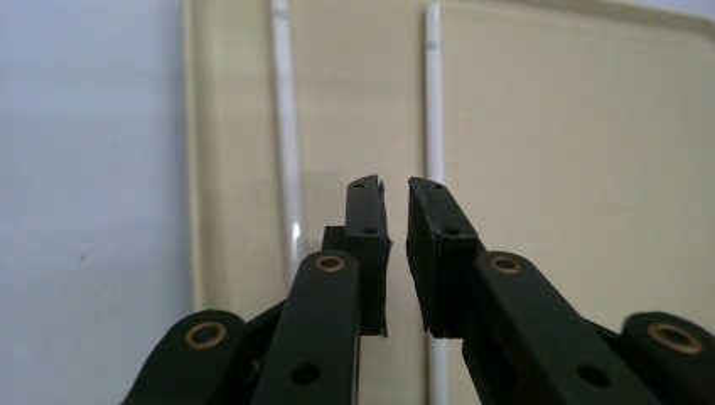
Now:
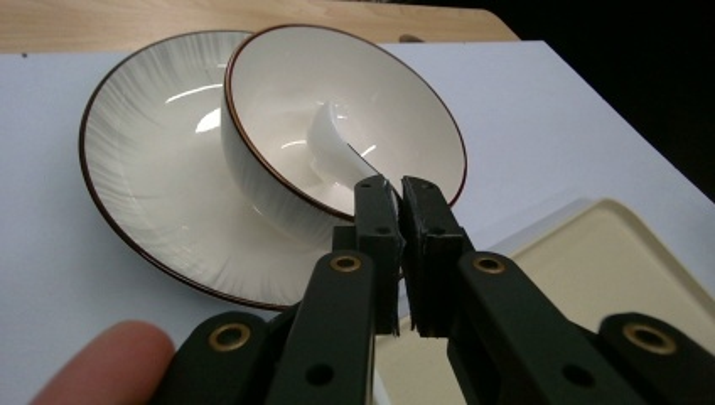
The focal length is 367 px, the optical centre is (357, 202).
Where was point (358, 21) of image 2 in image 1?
out of view
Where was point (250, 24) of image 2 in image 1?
out of view
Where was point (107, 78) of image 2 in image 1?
out of view
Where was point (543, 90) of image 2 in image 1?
out of view
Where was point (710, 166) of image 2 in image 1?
out of view
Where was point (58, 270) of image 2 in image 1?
out of view
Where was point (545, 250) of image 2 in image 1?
[602, 28]
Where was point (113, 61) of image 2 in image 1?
out of view
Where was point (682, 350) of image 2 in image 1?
on the gripper
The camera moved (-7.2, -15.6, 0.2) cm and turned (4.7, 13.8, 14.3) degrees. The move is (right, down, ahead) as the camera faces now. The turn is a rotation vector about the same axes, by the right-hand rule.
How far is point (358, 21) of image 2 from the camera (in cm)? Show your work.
Same point in image 1: out of view, so can't triangulate
Depth by eye ≈ 40.4 cm
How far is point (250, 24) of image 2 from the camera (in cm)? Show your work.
Same point in image 1: out of view, so can't triangulate
Depth by eye ≈ 32.5 cm
